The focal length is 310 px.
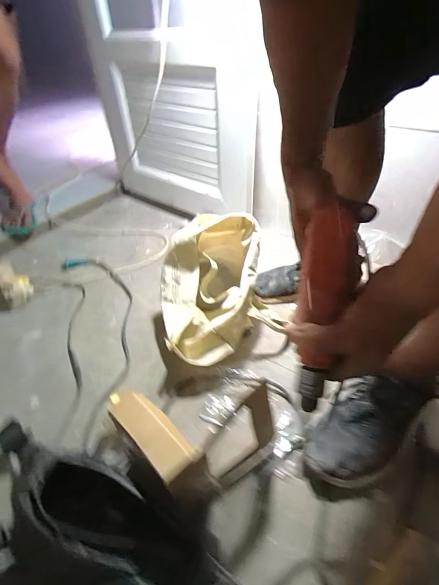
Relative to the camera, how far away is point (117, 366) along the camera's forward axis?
70.1 centimetres

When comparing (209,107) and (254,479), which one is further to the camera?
(209,107)

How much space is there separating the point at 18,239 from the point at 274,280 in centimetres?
91.5

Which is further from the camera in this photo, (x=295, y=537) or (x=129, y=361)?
(x=129, y=361)

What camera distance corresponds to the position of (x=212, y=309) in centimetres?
71.0

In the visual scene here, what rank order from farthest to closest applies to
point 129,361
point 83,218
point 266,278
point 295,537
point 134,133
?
point 83,218 → point 134,133 → point 266,278 → point 129,361 → point 295,537

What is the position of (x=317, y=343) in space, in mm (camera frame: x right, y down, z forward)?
(98, 51, 307)

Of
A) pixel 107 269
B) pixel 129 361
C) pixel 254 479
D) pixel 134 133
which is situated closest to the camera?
pixel 254 479

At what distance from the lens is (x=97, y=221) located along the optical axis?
4.001ft

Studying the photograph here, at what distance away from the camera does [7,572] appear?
1.136ft

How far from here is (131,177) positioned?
4.182 feet

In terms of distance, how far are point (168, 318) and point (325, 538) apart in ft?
1.491

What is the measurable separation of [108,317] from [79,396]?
231 mm

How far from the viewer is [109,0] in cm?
88.3

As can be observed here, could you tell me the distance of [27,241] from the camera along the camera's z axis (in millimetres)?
1081

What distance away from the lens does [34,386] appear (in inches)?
28.15

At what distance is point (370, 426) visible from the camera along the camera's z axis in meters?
0.481

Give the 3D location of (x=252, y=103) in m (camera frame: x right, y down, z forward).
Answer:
(0.090, -0.520, 0.845)

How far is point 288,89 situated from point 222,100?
0.503 meters

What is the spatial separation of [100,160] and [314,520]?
1907 millimetres

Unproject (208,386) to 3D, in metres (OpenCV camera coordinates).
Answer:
(-0.021, 0.185, 0.606)

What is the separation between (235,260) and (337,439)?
1.531 ft

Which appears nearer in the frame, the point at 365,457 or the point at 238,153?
the point at 365,457
